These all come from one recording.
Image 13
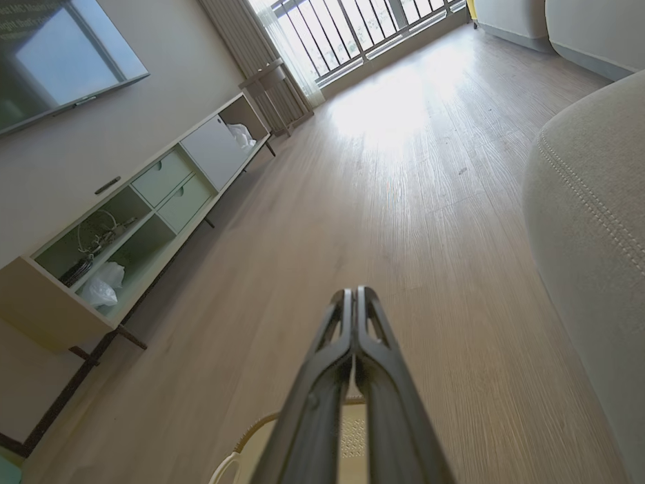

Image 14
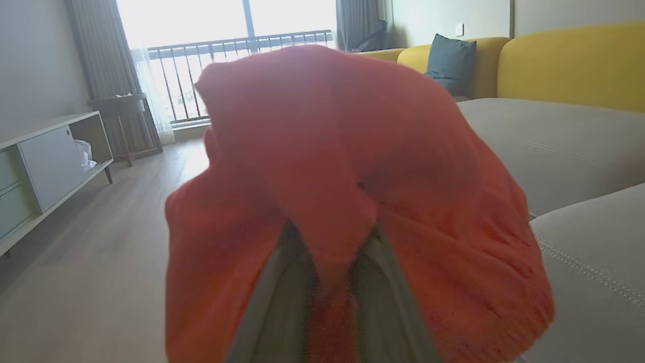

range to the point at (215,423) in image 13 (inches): 31.5
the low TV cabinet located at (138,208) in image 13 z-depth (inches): 57.5
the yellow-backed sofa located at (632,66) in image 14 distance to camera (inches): 40.7
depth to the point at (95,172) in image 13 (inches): 64.0
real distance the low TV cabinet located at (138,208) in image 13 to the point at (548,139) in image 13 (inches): 58.7
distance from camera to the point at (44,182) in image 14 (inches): 56.1
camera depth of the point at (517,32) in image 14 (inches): 69.0
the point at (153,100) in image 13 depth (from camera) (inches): 81.1
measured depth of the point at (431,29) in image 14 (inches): 100.1
